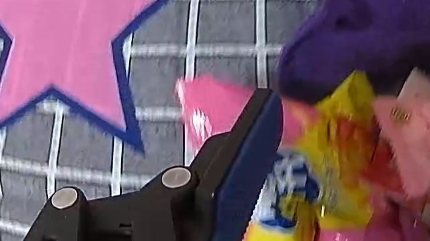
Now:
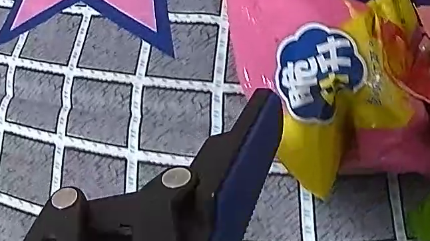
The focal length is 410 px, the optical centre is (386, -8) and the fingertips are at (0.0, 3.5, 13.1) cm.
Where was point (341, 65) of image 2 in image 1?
[296, 185]
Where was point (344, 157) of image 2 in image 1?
out of view
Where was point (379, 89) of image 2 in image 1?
[336, 201]
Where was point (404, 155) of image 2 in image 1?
out of view
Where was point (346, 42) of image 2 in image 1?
[301, 161]
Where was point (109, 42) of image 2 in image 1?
[83, 141]
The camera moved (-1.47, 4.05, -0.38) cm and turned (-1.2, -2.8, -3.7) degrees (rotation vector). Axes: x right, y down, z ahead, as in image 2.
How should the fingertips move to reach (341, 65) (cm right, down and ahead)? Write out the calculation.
Same point in image 1: (296, 185)
Lens distortion: too large to triangulate
Depth ≈ 14.5 cm
Right of the camera = (x - centre x) · depth / focal length = (341 - 386) · 14.5 / 410 = -1.6 cm
Down from the camera = (y - centre y) · depth / focal length = (65 - (-8)) · 14.5 / 410 = 2.6 cm
From the fingertips = (right, down, depth) - fingertips = (-1.6, 2.6, 14.5) - (0.0, 3.5, 13.1) = (-1.6, -0.9, 1.4) cm
Between the fingers? no
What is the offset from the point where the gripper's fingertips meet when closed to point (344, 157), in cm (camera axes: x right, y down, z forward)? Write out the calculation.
Same point in image 1: out of view, so can't triangulate
Depth ≈ 16.0 cm
Right of the camera ≈ -1.8 cm
Down from the camera ≈ 6.9 cm
From the fingertips = (right, down, depth) - fingertips = (-1.8, 6.9, 16.0) - (0.0, 3.5, 13.1) = (-1.8, 3.4, 2.9) cm
Between the fingers? no
